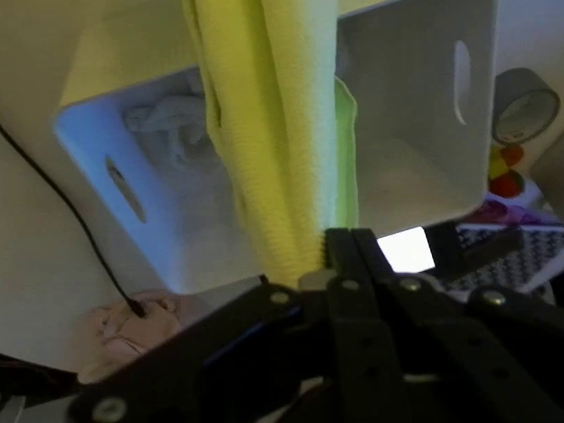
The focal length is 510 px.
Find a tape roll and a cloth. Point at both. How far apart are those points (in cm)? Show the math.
Tape roll: at (525, 97), depth ≈ 64.3 cm
Cloth: at (172, 117), depth ≈ 58.8 cm
Difference in the image plane ≈ 43.9 cm
Depth difference = 64.3 − 58.8 = 5.5 cm
Straight-line distance = √(difference in the image plane² + depth difference²) = √(43.9² + 5.5²) = 44.2 cm
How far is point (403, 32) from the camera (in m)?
0.571
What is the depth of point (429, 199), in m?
0.617
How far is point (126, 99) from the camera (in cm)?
58.3
